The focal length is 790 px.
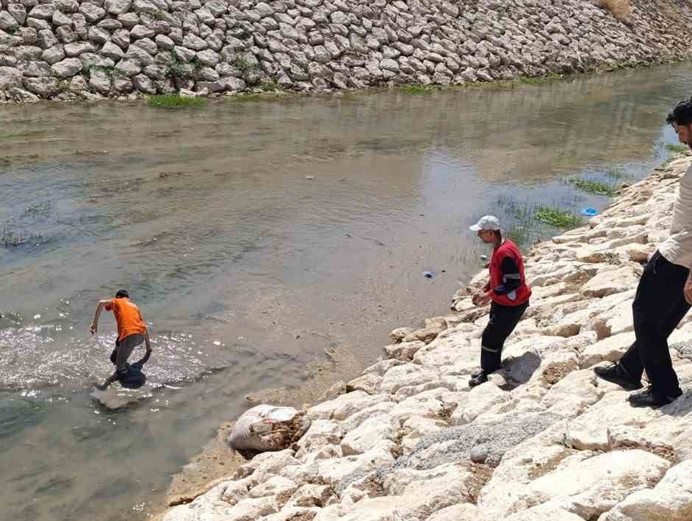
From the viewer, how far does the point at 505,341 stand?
8129 mm

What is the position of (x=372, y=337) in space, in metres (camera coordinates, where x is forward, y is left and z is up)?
(10.08, -0.31, -0.96)

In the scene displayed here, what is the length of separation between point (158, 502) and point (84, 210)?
7.49 metres

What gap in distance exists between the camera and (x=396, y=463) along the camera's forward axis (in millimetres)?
5837

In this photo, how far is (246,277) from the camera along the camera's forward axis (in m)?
11.3

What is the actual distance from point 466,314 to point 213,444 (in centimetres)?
362

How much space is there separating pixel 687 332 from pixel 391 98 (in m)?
20.2

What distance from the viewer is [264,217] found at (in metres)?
13.8

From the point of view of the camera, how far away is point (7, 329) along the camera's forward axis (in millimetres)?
9159

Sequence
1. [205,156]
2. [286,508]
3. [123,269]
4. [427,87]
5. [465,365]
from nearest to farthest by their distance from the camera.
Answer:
[286,508]
[465,365]
[123,269]
[205,156]
[427,87]

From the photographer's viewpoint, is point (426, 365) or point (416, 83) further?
point (416, 83)

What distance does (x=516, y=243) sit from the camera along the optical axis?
540 inches

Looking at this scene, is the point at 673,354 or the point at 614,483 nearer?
the point at 614,483

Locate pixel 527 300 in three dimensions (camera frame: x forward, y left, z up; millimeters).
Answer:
(7211, -1570, -340)

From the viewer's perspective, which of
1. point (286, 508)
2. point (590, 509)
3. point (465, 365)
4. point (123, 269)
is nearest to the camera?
point (590, 509)

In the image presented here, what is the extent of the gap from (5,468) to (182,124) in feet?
45.1

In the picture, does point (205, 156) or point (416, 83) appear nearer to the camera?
point (205, 156)

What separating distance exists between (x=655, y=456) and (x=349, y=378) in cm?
480

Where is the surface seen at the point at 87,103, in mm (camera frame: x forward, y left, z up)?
(20239, 6815, 4151)

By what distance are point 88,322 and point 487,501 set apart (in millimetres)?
6367

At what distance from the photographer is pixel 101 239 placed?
1201cm

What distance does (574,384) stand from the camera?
6308 mm

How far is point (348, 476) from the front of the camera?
584 cm
